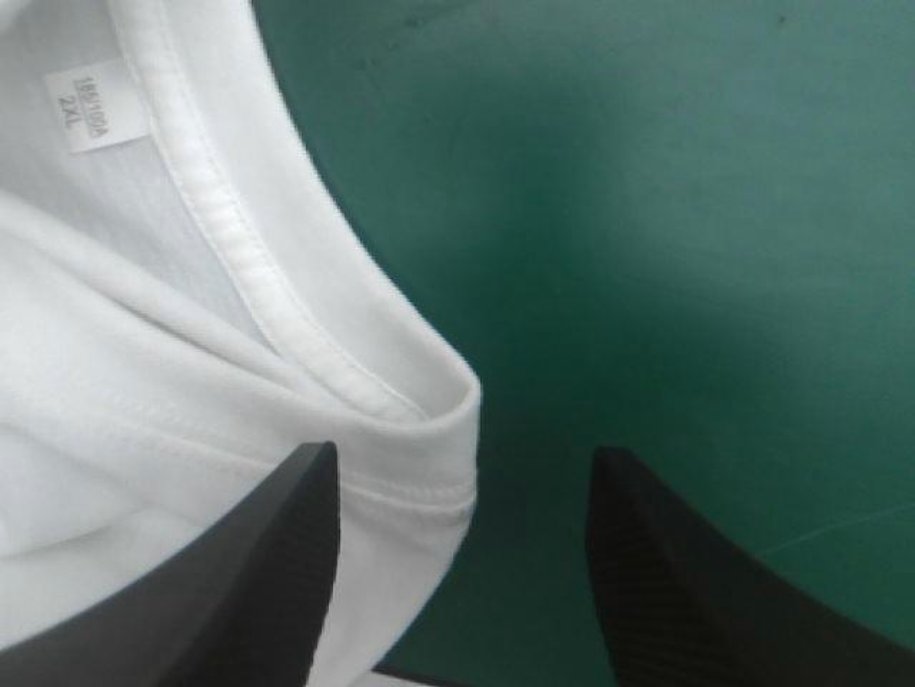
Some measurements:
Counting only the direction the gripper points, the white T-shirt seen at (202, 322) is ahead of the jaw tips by 22 millimeters.
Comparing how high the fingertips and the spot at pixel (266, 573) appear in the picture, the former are higher.
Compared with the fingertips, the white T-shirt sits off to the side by 50 millimeters to the left.
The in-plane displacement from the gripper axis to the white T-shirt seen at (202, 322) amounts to 50 millimeters to the left and 23 millimeters up.
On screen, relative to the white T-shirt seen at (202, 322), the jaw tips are lower.
